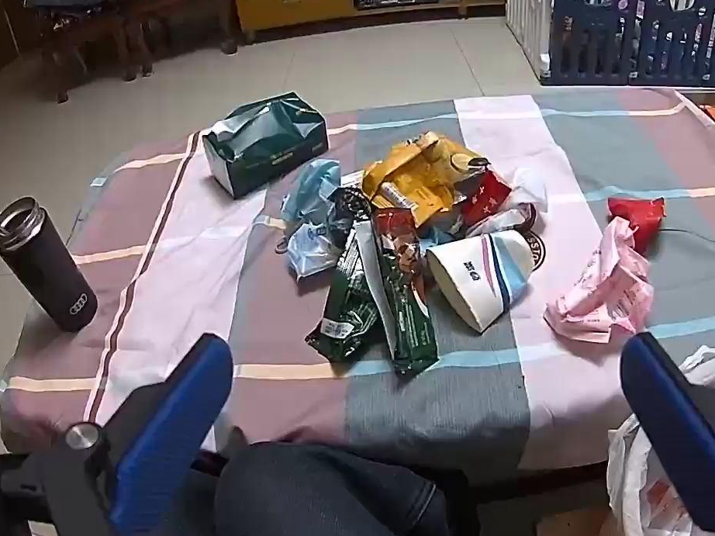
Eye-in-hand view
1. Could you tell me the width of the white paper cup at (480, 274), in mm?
Just about 93mm.
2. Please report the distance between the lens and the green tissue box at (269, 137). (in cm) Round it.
The green tissue box at (269, 137) sits about 60cm away.
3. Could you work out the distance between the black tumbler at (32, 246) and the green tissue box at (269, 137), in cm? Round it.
The distance is about 33cm.
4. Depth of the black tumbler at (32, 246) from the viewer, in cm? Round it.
36cm or so.
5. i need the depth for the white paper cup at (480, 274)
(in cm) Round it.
It's about 43cm away.
